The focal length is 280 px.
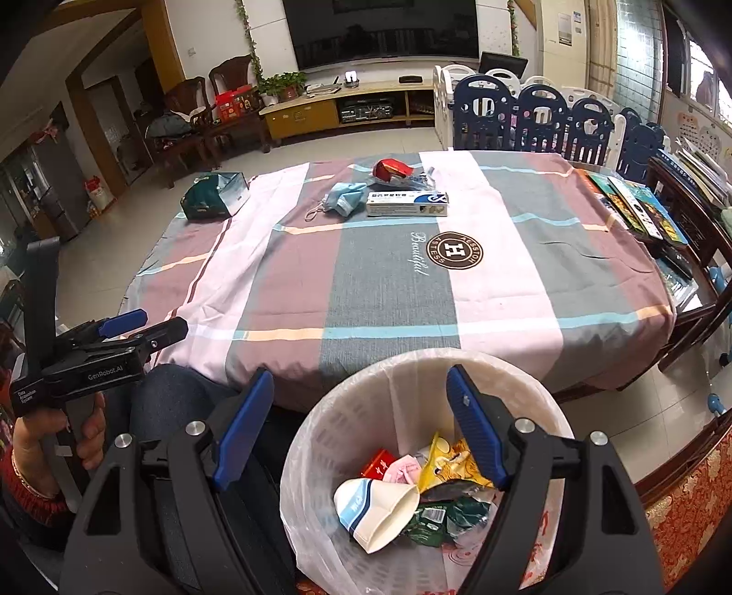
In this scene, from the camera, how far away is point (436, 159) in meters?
0.583

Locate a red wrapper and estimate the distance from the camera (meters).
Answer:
(389,170), 0.458 meters

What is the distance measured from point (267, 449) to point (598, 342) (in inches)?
17.24

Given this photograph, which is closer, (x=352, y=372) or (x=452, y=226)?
(x=352, y=372)

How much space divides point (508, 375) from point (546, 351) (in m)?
0.071

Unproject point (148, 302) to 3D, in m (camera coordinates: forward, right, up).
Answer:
(0.415, -0.398, -0.010)

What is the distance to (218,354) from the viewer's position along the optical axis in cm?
32.2

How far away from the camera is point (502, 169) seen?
531 millimetres

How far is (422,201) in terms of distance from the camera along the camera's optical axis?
1.440 feet

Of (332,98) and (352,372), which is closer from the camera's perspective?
(352,372)

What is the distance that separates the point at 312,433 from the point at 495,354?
0.679ft

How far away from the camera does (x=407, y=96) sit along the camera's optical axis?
6.091ft

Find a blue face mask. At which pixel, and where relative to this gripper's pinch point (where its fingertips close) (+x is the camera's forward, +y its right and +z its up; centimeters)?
(343,202), offset (32.0, -3.2, 19.4)

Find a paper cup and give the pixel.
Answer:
(375, 508)

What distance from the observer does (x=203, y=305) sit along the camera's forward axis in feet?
1.192

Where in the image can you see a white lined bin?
[320, 435]

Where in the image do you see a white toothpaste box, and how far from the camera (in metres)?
(407,204), 0.441 metres

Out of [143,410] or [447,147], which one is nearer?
[143,410]

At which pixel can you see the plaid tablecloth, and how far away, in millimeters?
(389, 293), 350 millimeters

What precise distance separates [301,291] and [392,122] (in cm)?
238.7

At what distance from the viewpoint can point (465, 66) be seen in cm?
151.5

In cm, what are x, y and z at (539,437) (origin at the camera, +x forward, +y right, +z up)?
(6.8, 5.6, -4.4)

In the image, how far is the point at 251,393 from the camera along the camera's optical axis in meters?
0.099
